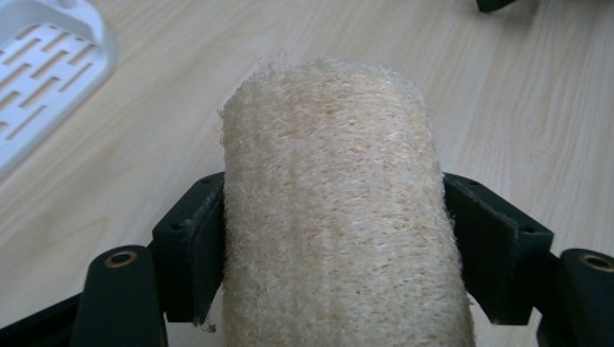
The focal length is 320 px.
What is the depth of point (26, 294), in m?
0.12
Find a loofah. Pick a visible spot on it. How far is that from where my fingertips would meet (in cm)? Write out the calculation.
Where the fingertips would meet: pixel (333, 194), depth: about 11.4 cm
Loofah: pixel (333, 217), depth: about 5.4 cm
Forward = object depth - fingertip depth = 5.4 - 11.4 = -6.0 cm
Right of the fingertips: about -0.5 cm
Down from the fingertips: about 0.0 cm
Straight-line distance = sqrt(forward^2 + right^2 + down^2) = sqrt((-6.0)^2 + (-0.5)^2 + 0.0^2) = 6.0 cm
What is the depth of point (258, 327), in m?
0.05
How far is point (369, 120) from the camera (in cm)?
6.0
